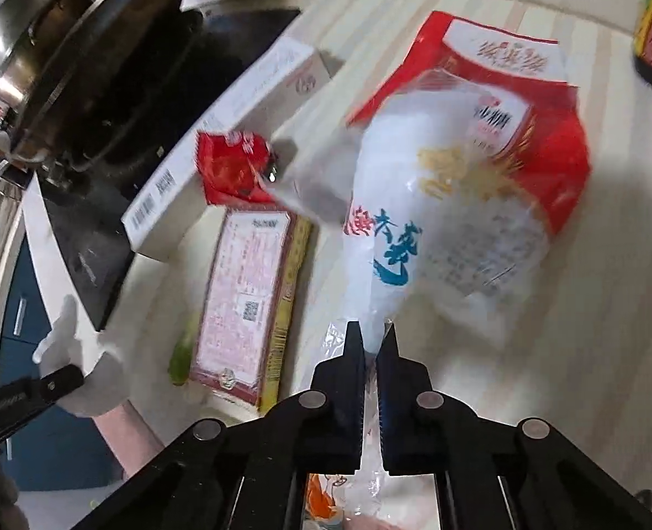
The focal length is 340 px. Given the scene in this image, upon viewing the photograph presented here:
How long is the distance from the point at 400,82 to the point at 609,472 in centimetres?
27.8

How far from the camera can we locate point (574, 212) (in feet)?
0.48

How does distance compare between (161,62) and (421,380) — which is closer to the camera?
(421,380)

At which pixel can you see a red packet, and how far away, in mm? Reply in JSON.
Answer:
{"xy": [555, 147], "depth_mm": 150}

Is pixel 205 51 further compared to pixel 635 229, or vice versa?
pixel 205 51

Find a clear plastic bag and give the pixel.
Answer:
(406, 202)

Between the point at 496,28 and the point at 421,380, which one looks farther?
the point at 496,28

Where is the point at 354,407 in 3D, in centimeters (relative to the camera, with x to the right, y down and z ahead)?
(0.6, 3.6, 8.0)

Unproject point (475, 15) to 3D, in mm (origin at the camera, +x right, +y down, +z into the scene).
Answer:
(118, -208, 208)

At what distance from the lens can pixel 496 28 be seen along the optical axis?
0.19 m

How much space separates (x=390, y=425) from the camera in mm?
74

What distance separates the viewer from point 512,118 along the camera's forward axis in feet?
0.54

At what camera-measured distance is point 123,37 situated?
20.6 centimetres

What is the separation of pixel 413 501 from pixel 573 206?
0.18 metres

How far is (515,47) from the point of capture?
17.4cm

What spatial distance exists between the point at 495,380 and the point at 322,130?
196mm

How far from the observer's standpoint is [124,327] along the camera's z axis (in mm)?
266

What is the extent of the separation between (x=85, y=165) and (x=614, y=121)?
46.8cm

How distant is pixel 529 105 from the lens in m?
0.16

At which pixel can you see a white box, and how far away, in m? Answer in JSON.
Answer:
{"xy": [203, 148], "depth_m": 0.207}
